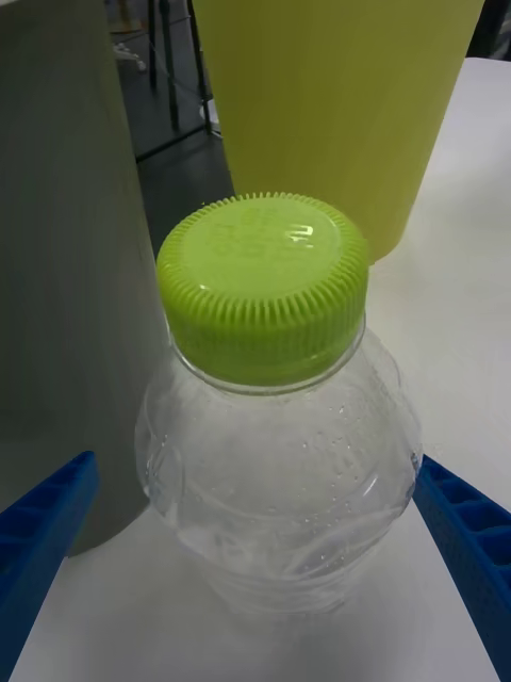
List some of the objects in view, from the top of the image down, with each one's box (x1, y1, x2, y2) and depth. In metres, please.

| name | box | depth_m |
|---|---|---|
| yellow cup | [195, 0, 482, 261] | 0.252 |
| gray cylindrical container | [0, 0, 167, 551] | 0.137 |

